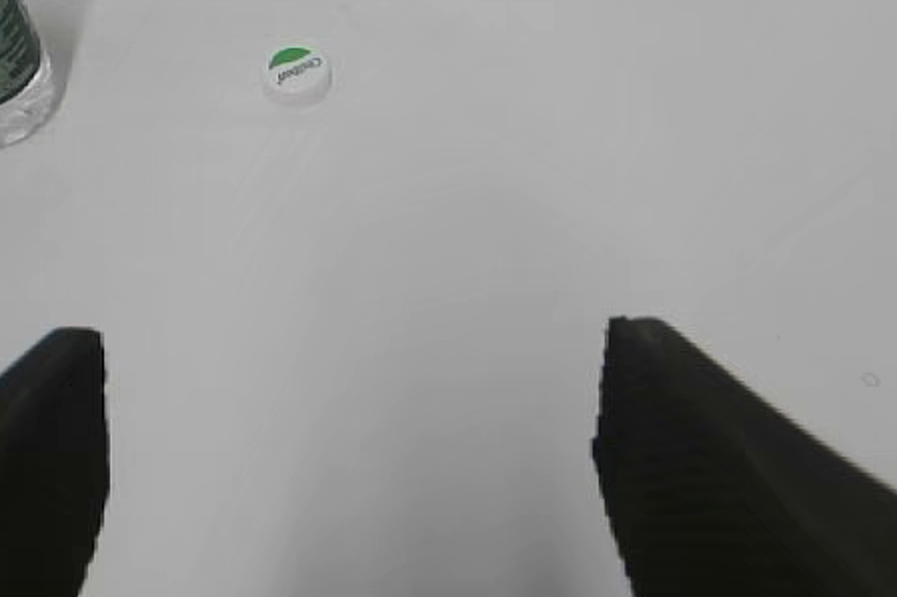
Query: For horizontal centring in the photo, must the white cap at column 295, row 77 travel left or right?
Result: right
Query: Based on the image, is the white cap at column 295, row 77 more than 5.5 centimeters across?
Result: nope
